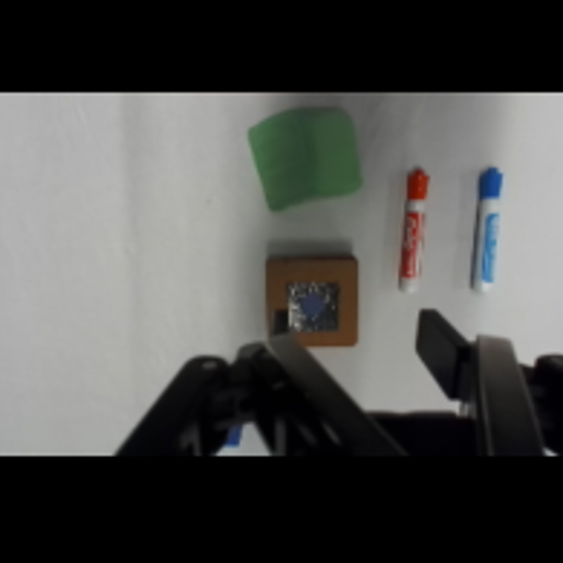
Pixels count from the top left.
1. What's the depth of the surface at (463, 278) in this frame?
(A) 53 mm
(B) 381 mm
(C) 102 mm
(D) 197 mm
B
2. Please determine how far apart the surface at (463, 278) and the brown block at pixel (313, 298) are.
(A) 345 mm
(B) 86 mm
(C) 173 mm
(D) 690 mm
C
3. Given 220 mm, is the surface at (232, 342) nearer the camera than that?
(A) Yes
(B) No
B
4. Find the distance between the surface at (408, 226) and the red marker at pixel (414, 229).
7 mm
